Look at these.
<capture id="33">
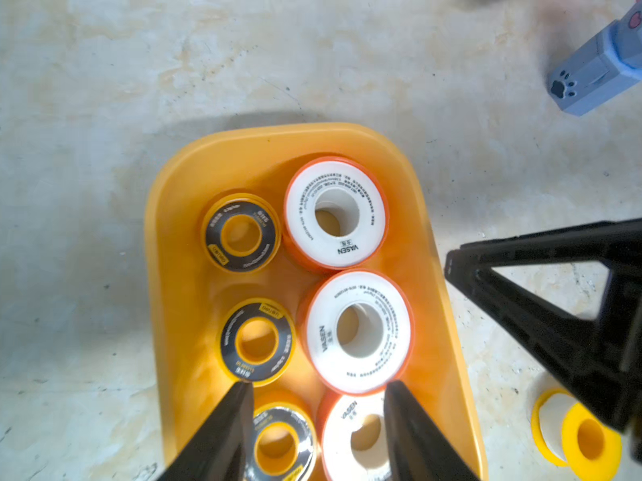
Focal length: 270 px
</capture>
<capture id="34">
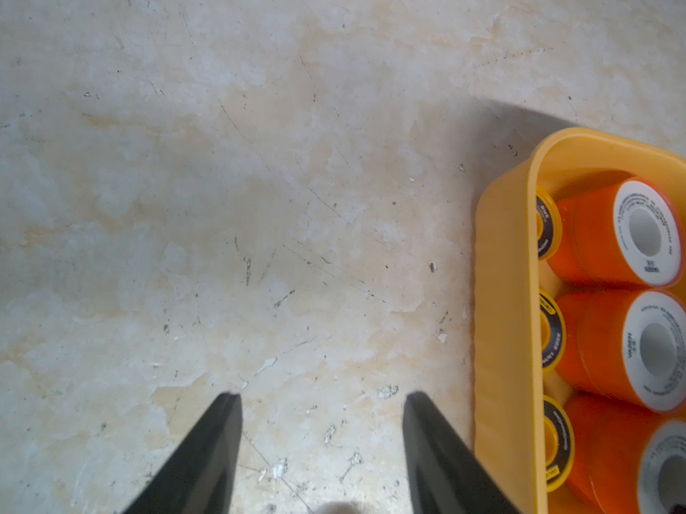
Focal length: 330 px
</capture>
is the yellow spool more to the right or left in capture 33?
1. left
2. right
2
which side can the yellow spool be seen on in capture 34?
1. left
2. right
2
